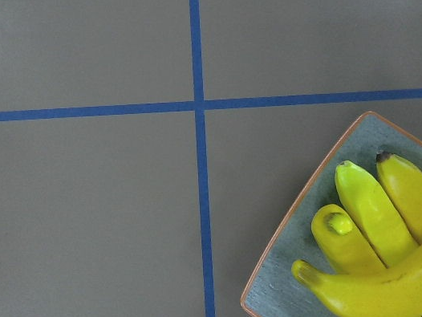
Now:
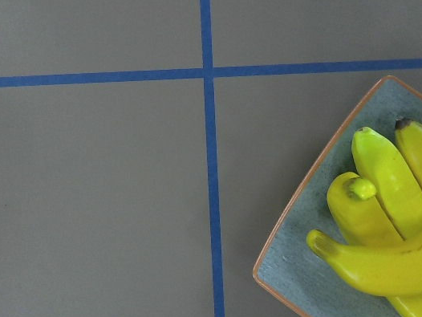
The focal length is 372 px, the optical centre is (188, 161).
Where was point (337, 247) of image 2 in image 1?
[320, 277]
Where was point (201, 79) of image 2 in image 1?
[193, 112]
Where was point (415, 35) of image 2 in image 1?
[397, 68]
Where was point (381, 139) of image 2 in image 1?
[362, 172]
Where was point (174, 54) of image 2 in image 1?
[166, 88]
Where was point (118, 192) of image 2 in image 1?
[113, 220]
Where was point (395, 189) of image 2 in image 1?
[377, 220]
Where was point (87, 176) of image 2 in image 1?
[83, 205]
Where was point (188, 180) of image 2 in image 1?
[181, 208]
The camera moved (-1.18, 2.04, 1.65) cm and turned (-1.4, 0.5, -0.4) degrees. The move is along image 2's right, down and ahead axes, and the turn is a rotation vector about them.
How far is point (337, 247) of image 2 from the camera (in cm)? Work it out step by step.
In image 1: (320, 277)
Lens distortion: small
Corrected for the turn = (320, 277) rotated by (1.4, -0.5, 0.4) degrees = (315, 268)
Parallax in x = 315 − 337 = -22 px
Pixels from centre = 315 − 188 = 127 px
Depth = (focal length × move right − pixels from centre × move ahead) / parallax = (372 × (-1.18) − 127 × 1.65) / (-22) = (-438.96 − 209.55) / (-22) = -648.51 / (-22) = 29.5 cm
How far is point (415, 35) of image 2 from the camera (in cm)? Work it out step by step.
In image 1: (397, 68)
Lens distortion: small
Corrected for the turn = (397, 68) rotated by (1.4, -0.5, 0.4) degrees = (395, 60)
Parallax in y = 60 − 35 = 25 px
Pixels from centre = 60 − 161 = -101 px
Depth = (focal length × move down − pixels from centre × move ahead) / parallax = (372 × 2.04 − (-101) × 1.65) / 25 = (758.88 − (-166.65)) / 25 = 925.53 / 25 = 37.0 cm
